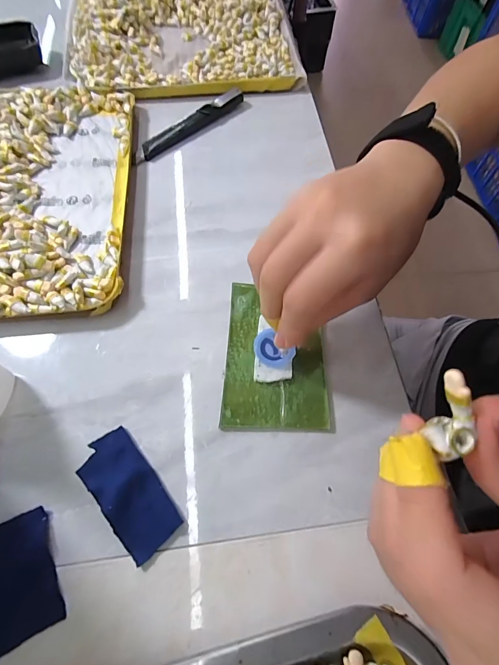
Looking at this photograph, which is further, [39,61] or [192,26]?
[192,26]

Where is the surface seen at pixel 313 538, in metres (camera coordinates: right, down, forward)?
(0.036, 0.117, 0.188)

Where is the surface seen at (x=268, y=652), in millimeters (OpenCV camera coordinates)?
(9, 147, 153)

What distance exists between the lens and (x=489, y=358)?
0.312m

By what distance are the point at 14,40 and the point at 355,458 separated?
1.646 feet

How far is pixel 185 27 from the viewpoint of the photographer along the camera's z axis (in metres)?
0.397

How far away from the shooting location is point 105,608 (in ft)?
0.570

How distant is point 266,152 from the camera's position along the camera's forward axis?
1.044 ft

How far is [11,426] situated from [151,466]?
9.2cm

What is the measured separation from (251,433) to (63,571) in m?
0.123

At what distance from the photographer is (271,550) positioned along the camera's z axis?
18.4cm

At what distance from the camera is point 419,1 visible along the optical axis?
67.88 inches

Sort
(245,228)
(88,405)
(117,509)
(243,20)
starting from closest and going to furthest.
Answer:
(117,509)
(88,405)
(245,228)
(243,20)

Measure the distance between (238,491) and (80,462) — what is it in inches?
3.74

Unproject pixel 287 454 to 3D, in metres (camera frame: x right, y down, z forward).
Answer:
(0.024, 0.076, 0.208)

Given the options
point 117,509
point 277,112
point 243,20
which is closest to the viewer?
point 117,509

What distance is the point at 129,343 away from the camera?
0.774 feet

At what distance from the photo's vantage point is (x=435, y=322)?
1.446 feet

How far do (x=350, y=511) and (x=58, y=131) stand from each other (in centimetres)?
39.1

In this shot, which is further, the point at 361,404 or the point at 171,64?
the point at 171,64

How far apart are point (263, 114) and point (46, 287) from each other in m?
0.267

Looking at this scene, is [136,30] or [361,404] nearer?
[361,404]

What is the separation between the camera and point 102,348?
0.765 feet
